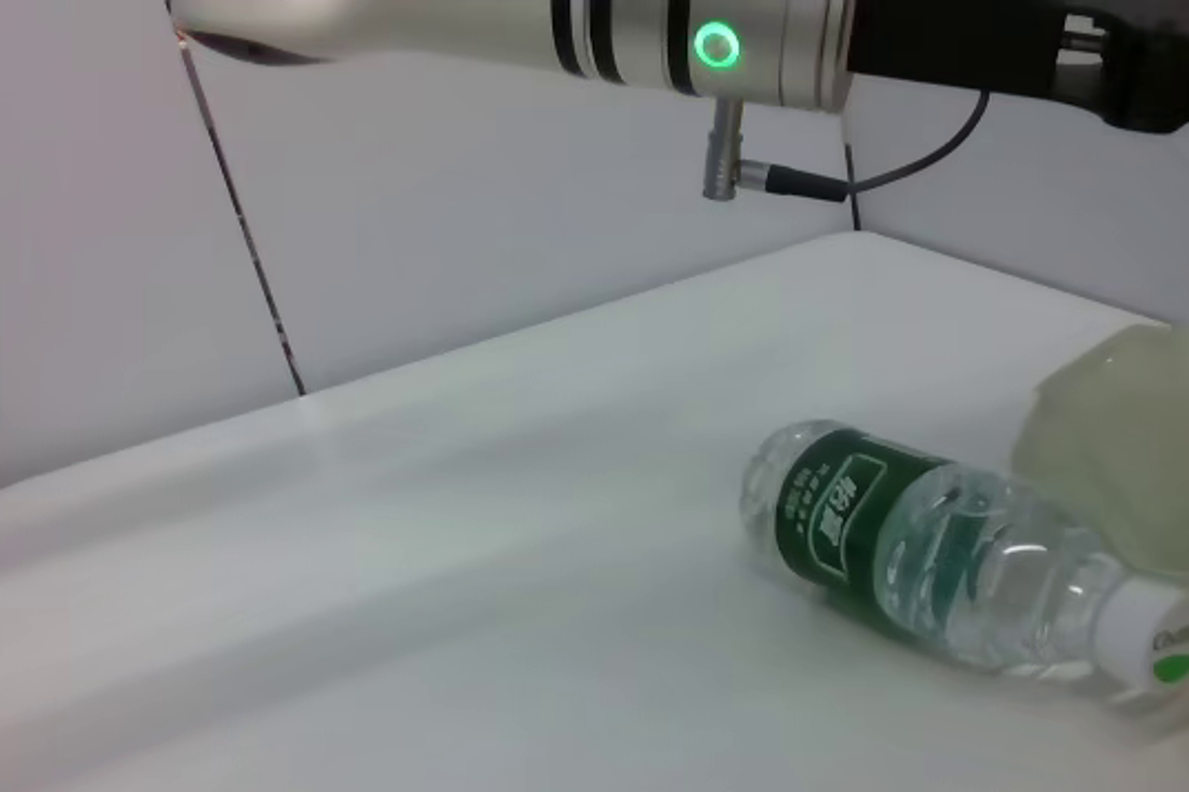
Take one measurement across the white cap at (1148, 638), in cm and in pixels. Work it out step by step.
Actual span ≈ 3.2 cm
Endpoints: (1132, 688), (1167, 583)
Span in the image = √((1167 - 1132)² + (688 - 583)²) = 111 px
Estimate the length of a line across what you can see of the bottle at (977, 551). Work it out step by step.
Actual span ≈ 6.3 cm
Endpoints: (937, 653), (1007, 478)
Span in the image = √((1007 - 937)² + (653 - 478)²) = 188 px
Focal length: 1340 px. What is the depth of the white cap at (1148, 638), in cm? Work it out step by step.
Distance from the camera = focal length × actual span / span in the image = 1340 × 3.2 / 111 = 38.6 cm
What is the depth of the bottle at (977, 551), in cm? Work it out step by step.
Distance from the camera = focal length × actual span / span in the image = 1340 × 6.3 / 188 = 44.9 cm
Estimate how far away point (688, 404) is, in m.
0.718
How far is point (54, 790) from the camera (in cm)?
49.6
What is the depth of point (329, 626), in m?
0.569
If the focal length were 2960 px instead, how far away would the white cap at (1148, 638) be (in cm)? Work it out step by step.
Distance from the camera = focal length × actual span / span in the image = 2960 × 3.2 / 111 = 85.3 cm
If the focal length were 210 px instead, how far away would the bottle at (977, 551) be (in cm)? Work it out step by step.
Distance from the camera = focal length × actual span / span in the image = 210 × 6.3 / 188 = 7.0 cm
